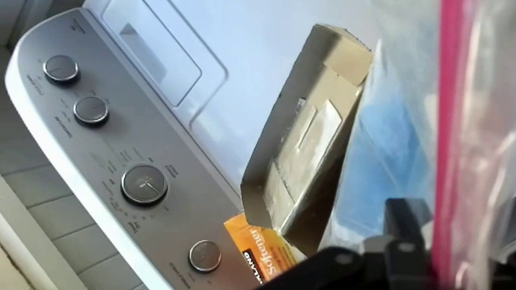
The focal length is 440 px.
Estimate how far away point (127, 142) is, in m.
0.733
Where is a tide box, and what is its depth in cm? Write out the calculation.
Location: (293, 167)
Edges: (274, 230), (341, 28)
Apparent span = √((341 − 274)² + (230 − 28)²) = 213 px
True span ≈ 24.1 cm
Distance from the camera = focal length × true span ÷ apparent span = 440 × 24.1 ÷ 213 = 49.8 cm
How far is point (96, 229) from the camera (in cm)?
94.6
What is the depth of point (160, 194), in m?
0.715
